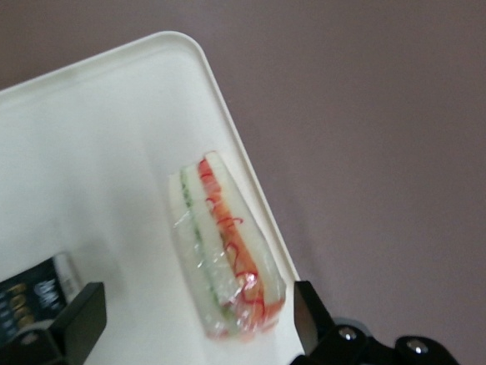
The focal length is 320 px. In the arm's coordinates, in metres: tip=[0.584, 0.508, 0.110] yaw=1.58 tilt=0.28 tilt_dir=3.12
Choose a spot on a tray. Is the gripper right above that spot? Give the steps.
Tray: at (66, 156)
Spot straight below the gripper: (210, 263)
Error right in the image ≈ -0.126 m
Error up in the image ≈ 0.089 m
Image right, in the arm's axes = (cos(yaw), sin(yaw)) = (cos(1.58), sin(1.58)) = (-0.009, 1.000)
Image up, in the arm's axes = (-sin(yaw), cos(yaw)) = (-1.000, -0.009)
Move = error right × image right + error up × image up = -0.126 × (-0.009, 1.000) + 0.089 × (-1.000, -0.009) = (-0.088, -0.127) m
Goal = tip + move = (0.584, 0.508) + (-0.088, -0.127) = (0.496, 0.381) m
Length of the move = √((-0.088)² + (-0.127)²) = 0.155 m
Lined up (within 0.02 m)? 0.155 ≥ 0.02, so no
